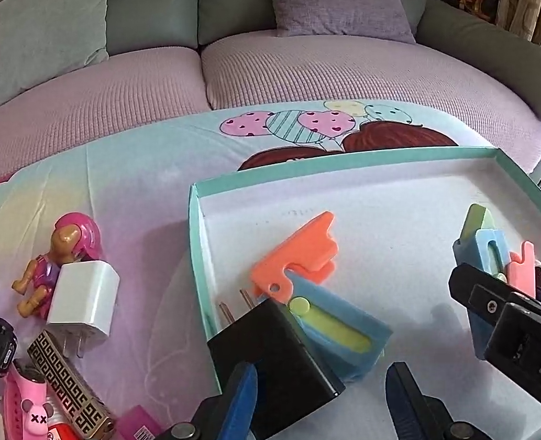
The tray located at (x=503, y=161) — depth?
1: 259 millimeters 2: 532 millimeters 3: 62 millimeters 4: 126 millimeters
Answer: 1
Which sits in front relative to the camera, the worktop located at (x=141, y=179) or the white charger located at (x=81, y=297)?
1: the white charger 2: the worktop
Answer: 1
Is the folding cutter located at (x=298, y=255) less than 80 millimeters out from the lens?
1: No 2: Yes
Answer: 1
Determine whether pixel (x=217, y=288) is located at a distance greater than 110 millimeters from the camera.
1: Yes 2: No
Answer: 1
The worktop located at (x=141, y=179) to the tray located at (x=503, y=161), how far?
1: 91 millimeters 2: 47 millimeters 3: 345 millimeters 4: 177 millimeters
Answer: 3
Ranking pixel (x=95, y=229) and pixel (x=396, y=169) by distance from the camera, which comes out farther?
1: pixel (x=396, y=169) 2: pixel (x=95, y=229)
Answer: 1
